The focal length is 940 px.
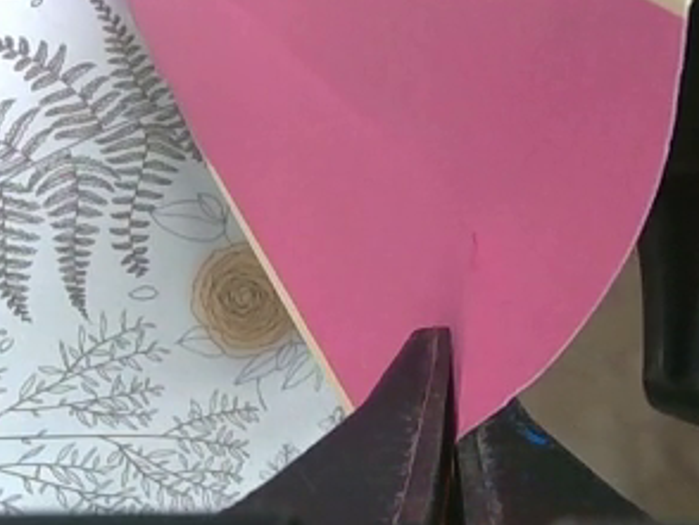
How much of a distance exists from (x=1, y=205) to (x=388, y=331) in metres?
0.213

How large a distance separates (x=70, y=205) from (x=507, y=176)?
24.9 cm

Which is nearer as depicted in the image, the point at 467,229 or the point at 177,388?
the point at 467,229

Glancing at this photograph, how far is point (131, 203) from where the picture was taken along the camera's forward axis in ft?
1.081

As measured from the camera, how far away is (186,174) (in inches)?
13.17

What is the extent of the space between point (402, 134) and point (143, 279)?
221 mm

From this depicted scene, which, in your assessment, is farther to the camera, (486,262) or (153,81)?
(153,81)

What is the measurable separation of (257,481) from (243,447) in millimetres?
13

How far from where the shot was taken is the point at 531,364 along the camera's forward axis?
102 millimetres

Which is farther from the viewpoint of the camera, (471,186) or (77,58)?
(77,58)

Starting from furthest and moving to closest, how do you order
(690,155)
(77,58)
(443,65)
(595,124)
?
(77,58) > (690,155) > (443,65) > (595,124)

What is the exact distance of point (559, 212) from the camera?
0.308ft

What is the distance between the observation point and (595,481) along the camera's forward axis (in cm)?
8.6

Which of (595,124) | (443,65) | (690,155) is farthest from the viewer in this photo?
(690,155)

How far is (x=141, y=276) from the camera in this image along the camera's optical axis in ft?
1.085

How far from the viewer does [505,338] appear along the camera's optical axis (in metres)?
0.107

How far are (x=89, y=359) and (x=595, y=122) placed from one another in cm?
26.9

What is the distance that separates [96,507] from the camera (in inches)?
12.96

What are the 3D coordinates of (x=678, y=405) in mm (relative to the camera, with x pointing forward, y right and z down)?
(122, 45, 19)

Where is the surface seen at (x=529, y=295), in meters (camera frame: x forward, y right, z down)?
(0.101, 0.020, 0.004)

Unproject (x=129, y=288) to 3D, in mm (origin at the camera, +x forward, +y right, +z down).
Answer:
(330, -74, 9)

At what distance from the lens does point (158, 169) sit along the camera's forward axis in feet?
1.087

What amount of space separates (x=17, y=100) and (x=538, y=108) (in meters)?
0.263
